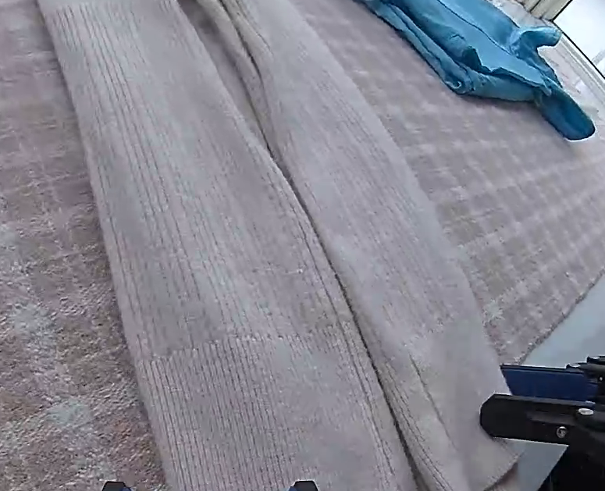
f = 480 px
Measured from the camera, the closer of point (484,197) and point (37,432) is point (37,432).
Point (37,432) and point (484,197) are 16in apart.
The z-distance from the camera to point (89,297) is 8in.
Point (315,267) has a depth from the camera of 9in.
